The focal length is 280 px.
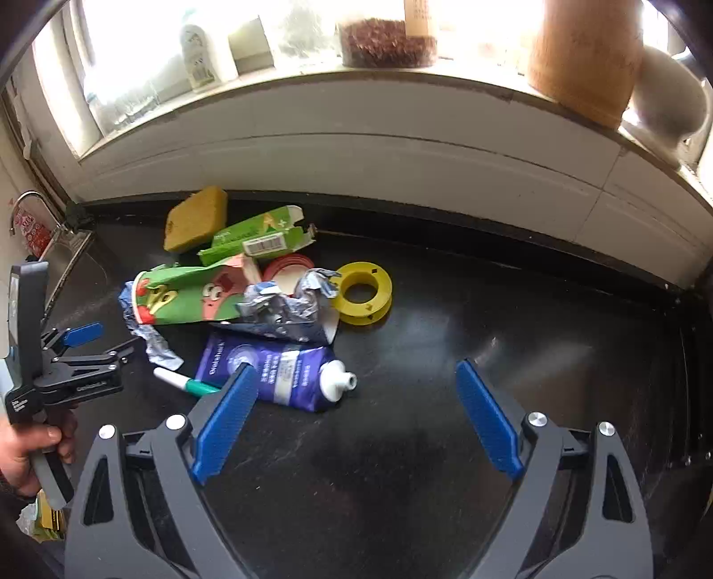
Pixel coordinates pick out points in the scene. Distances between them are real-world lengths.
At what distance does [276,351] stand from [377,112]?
8.36 inches

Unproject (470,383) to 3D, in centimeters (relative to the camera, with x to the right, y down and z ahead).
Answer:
(4.6, 3.8, 10.2)

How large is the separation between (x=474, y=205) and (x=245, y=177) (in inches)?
9.96

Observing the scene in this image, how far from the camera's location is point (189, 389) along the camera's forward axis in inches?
7.93

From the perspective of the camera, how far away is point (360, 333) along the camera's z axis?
233mm

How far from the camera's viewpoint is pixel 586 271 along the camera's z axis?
21.9cm

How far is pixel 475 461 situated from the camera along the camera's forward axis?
0.17 m

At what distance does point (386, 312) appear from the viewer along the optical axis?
9.50 inches

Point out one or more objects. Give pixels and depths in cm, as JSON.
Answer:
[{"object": "green cup", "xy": [187, 294], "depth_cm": 21.1}, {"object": "pen", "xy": [183, 383], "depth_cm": 20.4}, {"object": "sponge", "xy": [194, 218], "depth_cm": 28.1}, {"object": "black counter", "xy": [446, 356], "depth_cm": 21.5}, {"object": "yellow spool", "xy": [361, 292], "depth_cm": 25.3}, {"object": "purple tube", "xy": [268, 370], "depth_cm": 20.9}]

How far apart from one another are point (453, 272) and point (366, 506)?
0.22m

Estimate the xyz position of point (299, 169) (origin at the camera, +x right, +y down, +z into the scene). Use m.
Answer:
(-0.060, -0.126, 0.257)

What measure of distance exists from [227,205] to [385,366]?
269 mm

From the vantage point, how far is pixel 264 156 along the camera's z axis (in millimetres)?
252

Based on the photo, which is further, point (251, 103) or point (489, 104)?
point (251, 103)

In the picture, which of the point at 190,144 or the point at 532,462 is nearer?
the point at 532,462

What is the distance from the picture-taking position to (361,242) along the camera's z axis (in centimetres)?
28.8

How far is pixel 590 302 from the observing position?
22.3 cm

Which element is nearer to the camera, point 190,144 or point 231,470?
point 231,470
